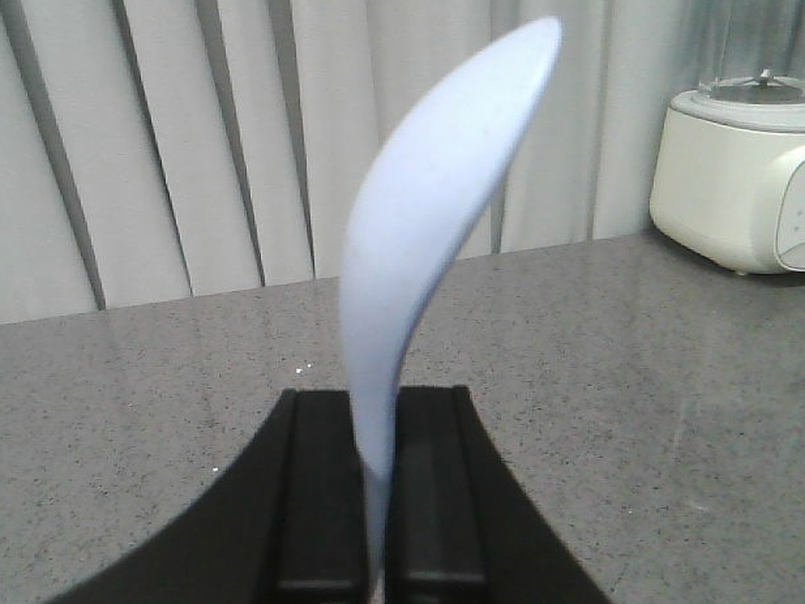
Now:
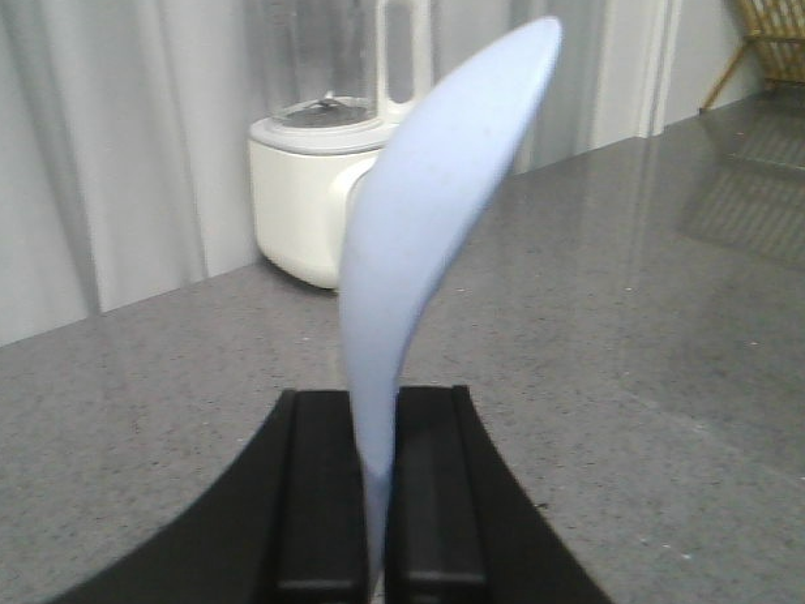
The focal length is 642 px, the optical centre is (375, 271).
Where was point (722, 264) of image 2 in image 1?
out of view
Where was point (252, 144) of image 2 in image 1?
[673, 113]
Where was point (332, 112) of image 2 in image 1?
[769, 91]
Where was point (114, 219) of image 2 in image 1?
[529, 173]
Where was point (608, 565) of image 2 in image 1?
out of view
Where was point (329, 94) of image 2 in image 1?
[765, 73]
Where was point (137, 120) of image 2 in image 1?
[569, 85]
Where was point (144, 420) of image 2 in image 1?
[561, 347]
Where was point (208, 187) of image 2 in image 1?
[614, 153]
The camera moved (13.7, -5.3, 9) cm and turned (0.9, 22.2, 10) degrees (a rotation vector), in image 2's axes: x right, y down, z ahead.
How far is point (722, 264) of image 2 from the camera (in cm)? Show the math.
Same point in image 1: out of view, so can't triangulate
Depth by eye ≈ 74.2 cm
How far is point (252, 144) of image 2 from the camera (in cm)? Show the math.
Same point in image 1: (673, 113)
Lens distortion: small
With the camera's turn undone = (673, 113) rotated by (-0.9, -22.2, -10) degrees = (378, 112)
Shift in x = 378 - 252 = 126 px
Pixels from centre = 378 - 375 = 3 px
Depth = (focal length · move right - pixels from centre · move ahead) / shift = (642 · 13.7 - 3 · 9) / 126 = (8795.4 - 27) / 126 = 8768.4 / 126 = 69.6 cm
